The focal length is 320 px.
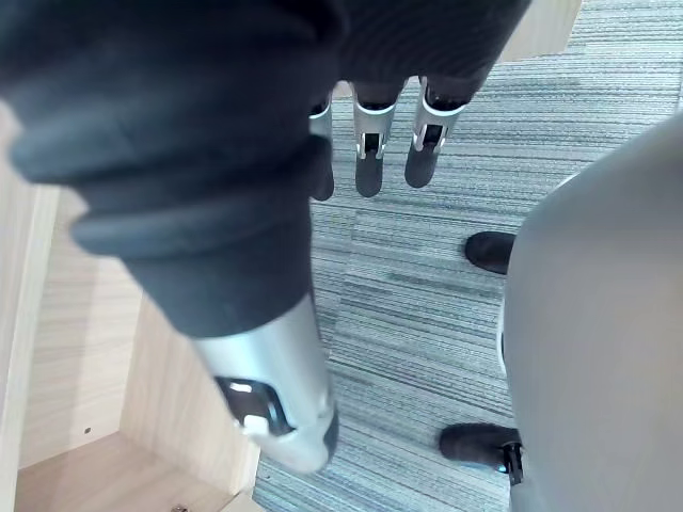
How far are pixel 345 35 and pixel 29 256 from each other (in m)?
0.357

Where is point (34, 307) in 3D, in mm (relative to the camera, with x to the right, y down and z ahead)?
(-274, 37, 297)

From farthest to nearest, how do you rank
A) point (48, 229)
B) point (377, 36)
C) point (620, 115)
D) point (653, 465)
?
1. point (620, 115)
2. point (48, 229)
3. point (653, 465)
4. point (377, 36)

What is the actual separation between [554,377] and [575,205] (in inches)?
3.40

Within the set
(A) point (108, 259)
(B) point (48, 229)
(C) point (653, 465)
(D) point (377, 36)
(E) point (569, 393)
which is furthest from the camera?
(A) point (108, 259)

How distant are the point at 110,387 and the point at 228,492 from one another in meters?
0.353

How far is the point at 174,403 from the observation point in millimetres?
707

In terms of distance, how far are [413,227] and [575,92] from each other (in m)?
0.337

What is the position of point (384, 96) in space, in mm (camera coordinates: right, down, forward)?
(21, -69, 130)

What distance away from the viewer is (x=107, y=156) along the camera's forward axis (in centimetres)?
4.6

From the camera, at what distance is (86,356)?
665 mm

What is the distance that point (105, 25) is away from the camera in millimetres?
38

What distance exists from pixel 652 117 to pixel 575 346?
1.886 ft

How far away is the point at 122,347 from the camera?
0.735 metres

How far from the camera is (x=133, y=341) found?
0.760 meters

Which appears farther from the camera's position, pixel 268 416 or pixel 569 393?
pixel 569 393

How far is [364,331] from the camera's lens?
0.635 m

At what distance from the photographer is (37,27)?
3.8cm

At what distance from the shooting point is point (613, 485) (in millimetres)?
129

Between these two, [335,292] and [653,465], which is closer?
[653,465]

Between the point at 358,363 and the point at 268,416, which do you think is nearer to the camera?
the point at 268,416

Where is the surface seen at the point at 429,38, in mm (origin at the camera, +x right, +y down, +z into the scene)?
(20, -46, 65)

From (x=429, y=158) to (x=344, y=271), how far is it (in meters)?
0.494
